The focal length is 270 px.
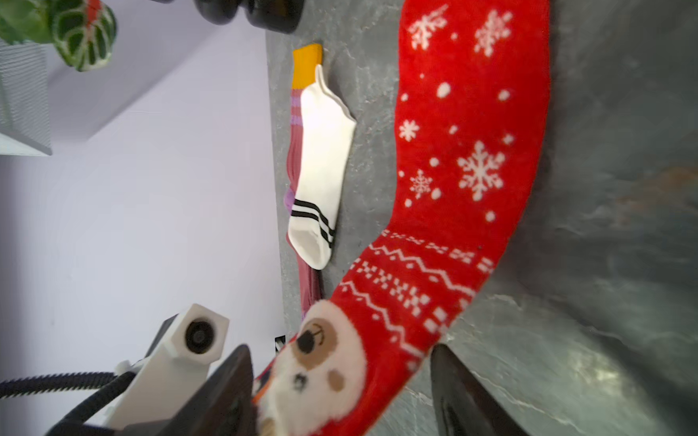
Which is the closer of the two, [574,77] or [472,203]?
[574,77]

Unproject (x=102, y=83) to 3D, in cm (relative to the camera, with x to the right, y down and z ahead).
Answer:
(-38.1, -19.4, 39.2)

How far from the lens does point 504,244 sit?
0.370 ft

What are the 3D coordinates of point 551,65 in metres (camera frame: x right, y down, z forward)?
(0.074, -0.052, 0.097)

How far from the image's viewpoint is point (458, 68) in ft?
0.389

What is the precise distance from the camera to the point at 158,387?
15.0 cm

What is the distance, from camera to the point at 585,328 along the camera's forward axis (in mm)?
97

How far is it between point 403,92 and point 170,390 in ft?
0.667

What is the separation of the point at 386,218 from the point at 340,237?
73 millimetres

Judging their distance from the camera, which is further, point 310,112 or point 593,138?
point 310,112

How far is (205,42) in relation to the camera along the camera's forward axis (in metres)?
0.438

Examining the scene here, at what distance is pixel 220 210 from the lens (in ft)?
1.563

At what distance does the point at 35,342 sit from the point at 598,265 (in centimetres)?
65.9

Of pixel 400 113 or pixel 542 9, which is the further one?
pixel 400 113

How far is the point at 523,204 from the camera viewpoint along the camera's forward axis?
107 millimetres

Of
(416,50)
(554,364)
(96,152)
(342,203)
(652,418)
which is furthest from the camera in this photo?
(96,152)

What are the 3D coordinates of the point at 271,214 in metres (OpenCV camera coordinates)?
(-0.150, -0.007, 0.513)

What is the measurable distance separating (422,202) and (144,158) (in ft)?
1.574

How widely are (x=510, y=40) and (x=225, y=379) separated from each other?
0.486 feet

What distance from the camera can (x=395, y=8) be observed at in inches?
6.40

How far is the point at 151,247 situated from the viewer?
44.3 cm

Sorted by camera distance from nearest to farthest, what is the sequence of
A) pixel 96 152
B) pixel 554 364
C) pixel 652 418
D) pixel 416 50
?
1. pixel 652 418
2. pixel 554 364
3. pixel 416 50
4. pixel 96 152

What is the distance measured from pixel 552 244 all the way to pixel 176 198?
1.675 feet
